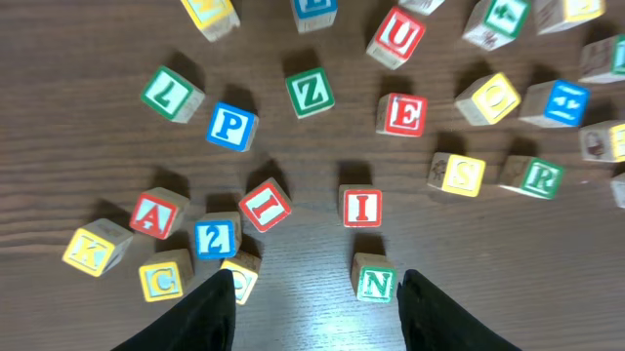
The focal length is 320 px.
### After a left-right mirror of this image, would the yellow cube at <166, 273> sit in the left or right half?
Right.

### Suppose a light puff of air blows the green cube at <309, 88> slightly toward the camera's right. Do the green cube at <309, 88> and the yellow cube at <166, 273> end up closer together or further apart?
Further apart.

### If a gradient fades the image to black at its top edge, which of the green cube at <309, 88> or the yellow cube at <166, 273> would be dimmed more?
The green cube.

